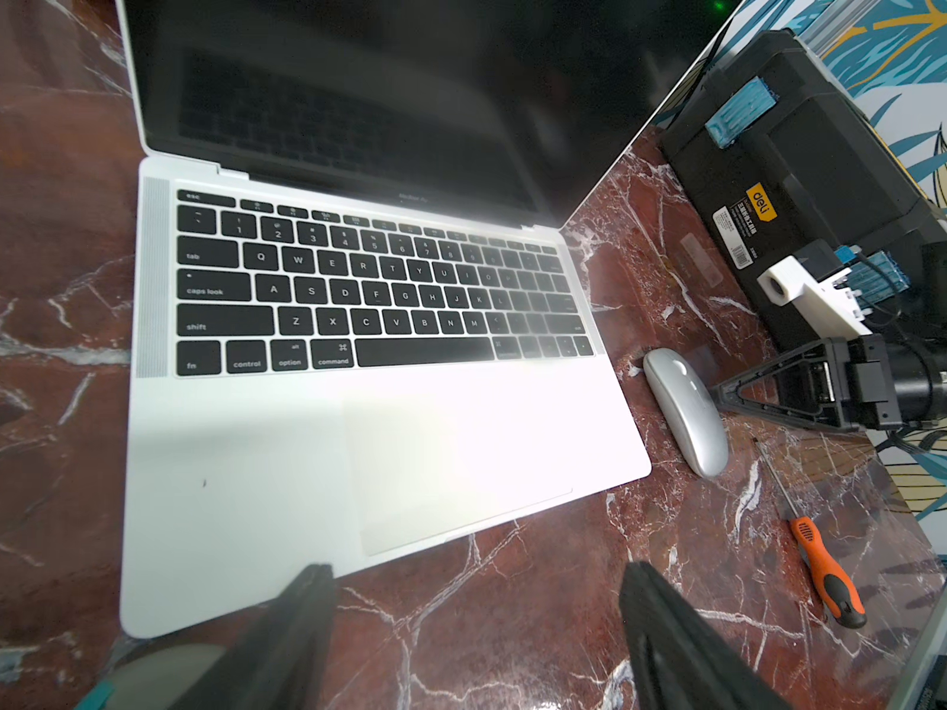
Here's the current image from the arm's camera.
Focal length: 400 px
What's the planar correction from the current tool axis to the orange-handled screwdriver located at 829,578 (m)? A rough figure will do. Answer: 0.31 m right, 0.23 m down
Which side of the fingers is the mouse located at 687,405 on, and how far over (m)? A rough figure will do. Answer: 0.18 m right
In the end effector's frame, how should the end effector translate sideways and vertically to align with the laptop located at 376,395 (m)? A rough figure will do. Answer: 0.05 m left, 0.03 m down
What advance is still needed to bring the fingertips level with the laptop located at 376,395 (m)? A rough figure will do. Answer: 0.12 m
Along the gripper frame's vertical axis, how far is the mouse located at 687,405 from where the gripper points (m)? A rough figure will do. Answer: 0.11 m down
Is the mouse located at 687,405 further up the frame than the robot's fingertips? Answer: yes
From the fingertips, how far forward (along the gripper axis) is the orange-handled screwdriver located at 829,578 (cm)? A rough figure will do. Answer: 16 cm
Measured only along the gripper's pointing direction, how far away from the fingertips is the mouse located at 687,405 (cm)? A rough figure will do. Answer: 22 cm
